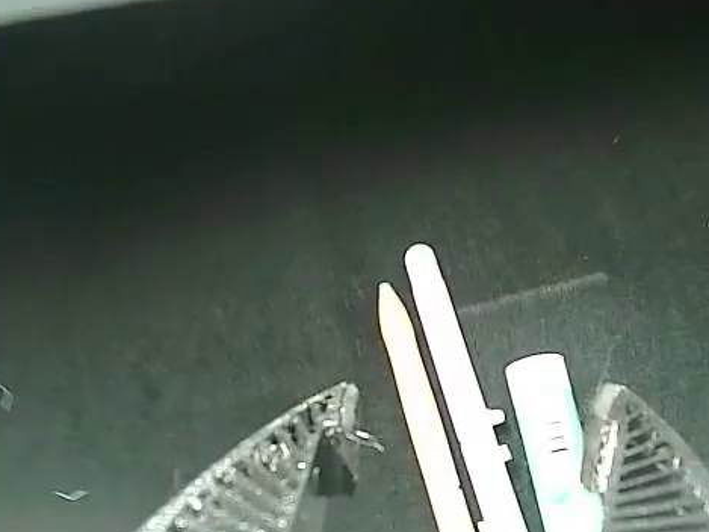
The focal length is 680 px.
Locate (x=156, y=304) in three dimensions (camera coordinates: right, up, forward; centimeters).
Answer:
(-6.8, -1.3, 24.1)

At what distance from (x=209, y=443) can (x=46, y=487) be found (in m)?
0.052

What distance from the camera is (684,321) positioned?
0.734ft

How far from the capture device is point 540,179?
0.247 metres

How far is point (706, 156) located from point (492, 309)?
0.098m

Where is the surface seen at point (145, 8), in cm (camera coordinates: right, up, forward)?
(-8.4, 10.4, 28.7)

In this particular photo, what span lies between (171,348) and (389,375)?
0.074m

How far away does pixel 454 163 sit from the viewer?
0.252 metres

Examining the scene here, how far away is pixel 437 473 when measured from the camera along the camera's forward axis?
0.693ft

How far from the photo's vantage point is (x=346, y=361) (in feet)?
0.747

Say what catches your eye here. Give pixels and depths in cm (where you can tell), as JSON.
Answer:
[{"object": "short white tube", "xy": [549, 426]}, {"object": "yellow pencil", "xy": [417, 420], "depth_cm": 21.9}, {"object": "white pen", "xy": [458, 375], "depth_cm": 22.2}]

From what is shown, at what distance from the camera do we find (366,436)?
0.717ft

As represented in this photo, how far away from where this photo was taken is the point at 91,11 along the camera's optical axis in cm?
28.7

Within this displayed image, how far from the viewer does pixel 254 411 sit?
0.735 feet

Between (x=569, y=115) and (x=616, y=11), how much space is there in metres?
0.052
